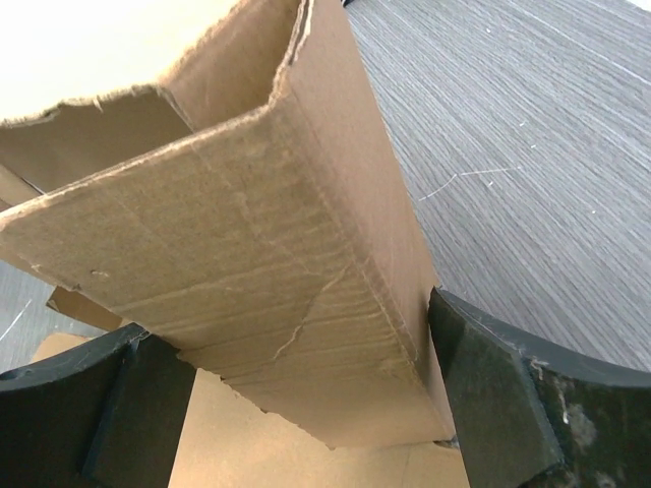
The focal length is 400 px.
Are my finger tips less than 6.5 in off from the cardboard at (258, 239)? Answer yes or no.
Yes
